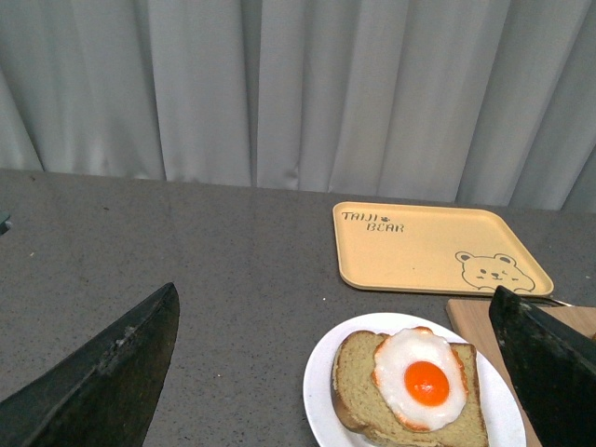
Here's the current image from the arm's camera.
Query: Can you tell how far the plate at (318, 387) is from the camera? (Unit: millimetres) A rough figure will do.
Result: 355 mm.
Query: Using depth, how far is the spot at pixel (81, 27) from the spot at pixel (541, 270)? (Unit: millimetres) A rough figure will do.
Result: 807 mm.
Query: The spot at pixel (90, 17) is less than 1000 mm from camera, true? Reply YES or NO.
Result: YES.
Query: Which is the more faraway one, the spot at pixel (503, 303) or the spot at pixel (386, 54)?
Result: The spot at pixel (386, 54).
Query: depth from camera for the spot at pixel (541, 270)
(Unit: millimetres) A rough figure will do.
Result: 560 mm.
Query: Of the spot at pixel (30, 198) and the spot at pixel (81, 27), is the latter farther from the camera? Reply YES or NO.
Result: NO.
